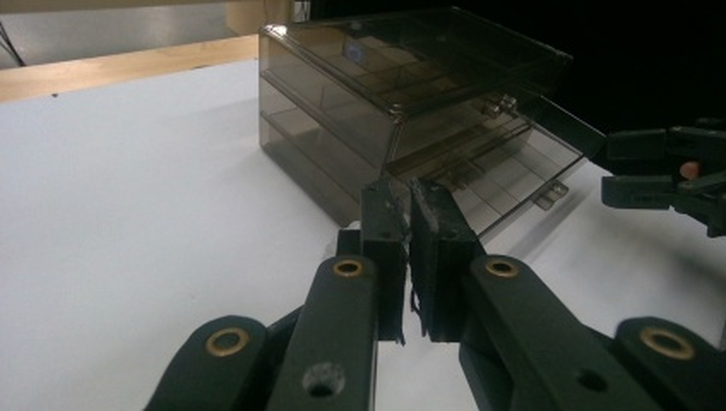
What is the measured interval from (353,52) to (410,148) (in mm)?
135

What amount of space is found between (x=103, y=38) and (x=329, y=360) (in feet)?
7.389

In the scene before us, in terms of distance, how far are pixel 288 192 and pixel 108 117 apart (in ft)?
0.560

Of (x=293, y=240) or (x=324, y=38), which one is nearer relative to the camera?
(x=293, y=240)

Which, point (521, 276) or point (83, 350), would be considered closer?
point (521, 276)

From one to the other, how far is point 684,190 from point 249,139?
32.5 centimetres

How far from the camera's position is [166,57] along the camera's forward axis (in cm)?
41.9

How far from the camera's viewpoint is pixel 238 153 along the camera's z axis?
0.310 metres

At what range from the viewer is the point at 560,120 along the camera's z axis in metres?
0.349

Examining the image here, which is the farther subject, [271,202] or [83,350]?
[271,202]

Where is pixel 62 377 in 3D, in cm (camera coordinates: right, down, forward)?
(-14.2, 8.1, 17.4)

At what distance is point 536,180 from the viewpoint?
1.193 ft

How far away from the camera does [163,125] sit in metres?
0.315

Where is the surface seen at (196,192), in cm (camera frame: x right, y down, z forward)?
(-12.2, -1.0, 27.0)

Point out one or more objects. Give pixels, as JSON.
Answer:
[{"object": "box", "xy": [403, 95]}]

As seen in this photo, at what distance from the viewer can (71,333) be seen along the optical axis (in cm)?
18.8

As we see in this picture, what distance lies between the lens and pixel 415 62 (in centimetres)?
36.3

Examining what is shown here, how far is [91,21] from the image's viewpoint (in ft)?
6.093
